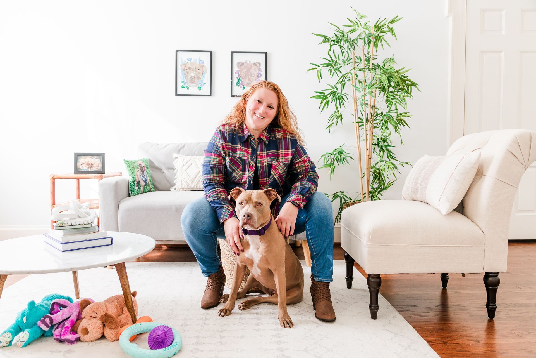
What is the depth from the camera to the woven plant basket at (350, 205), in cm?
288.3
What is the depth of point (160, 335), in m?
1.295
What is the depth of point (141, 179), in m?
2.656
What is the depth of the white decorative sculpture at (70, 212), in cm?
146.5
